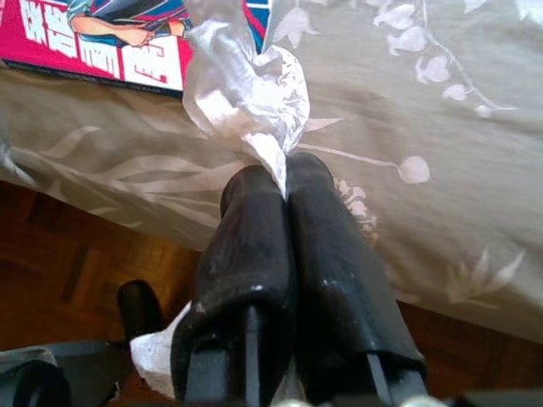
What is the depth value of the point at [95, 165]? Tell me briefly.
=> It's about 11.2 inches away.
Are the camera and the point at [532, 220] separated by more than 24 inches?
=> No.
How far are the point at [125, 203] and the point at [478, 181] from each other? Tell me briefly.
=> About 11.4 inches apart.
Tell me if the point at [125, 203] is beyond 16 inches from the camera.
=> No.
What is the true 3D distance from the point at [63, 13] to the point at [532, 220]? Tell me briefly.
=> Roughly 15.1 inches in a straight line.
